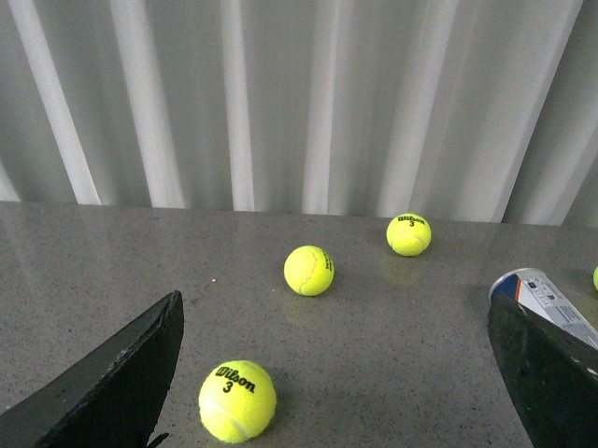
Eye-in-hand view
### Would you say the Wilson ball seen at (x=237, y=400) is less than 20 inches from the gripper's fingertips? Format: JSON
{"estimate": true}

